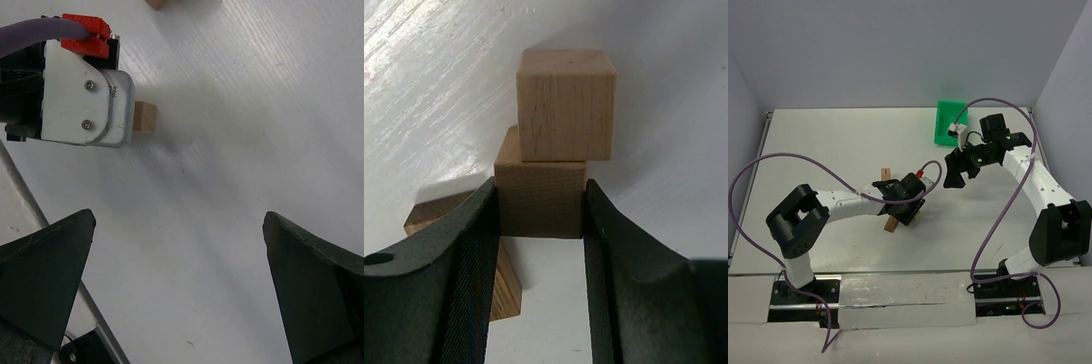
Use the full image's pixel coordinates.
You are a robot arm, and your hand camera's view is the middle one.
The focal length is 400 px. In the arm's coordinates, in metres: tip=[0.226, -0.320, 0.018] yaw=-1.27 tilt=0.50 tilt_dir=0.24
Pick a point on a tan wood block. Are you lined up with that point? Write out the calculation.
Tan wood block: pixel (541, 195)
Going straight down, the gripper lands at: (541, 183)
Gap right in the picture ~ 0.000 m
Gap up in the picture ~ 0.007 m, ignoring height (the point only appears below the landing spot because of the viewpoint)
Picture right, in the arm's axes = (cos(yaw), sin(yaw)) = (cos(-1.27), sin(-1.27)) = (0.296, -0.955)
Picture up, in the arm's axes = (-sin(yaw), cos(yaw)) = (0.955, 0.296)
Move = gap right * picture right + gap up * picture up = 0.000 * (0.296, -0.955) + 0.007 * (0.955, 0.296) = (0.007, 0.002) m
Target = tip + move = (0.226, -0.320) + (0.007, 0.002) = (0.233, -0.318) m
Length of the move = sqrt(0.007**2 + 0.002**2) = 0.007 m
Lined up (within 0.02 m)? 0.007 < 0.02, so yes
